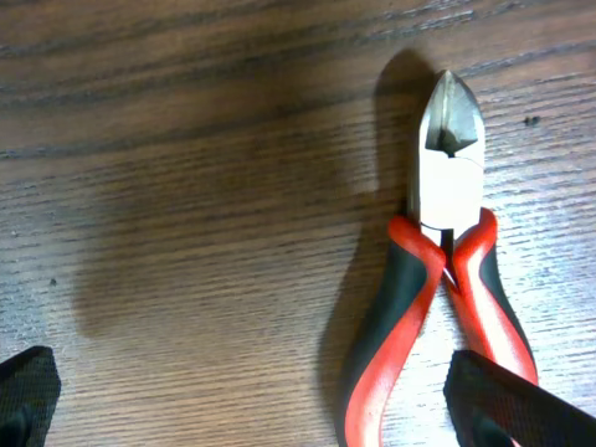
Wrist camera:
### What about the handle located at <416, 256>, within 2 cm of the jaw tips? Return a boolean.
False

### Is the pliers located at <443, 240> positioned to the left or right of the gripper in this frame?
Right.

